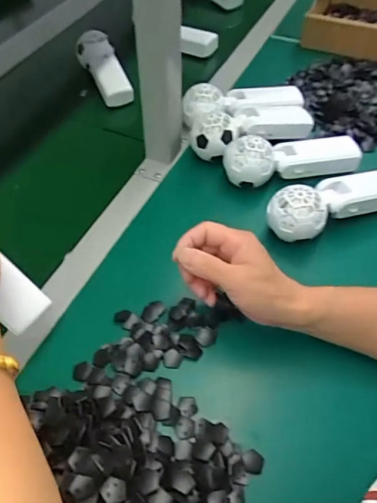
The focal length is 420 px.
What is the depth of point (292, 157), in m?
0.497
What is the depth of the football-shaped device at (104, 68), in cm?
68.8
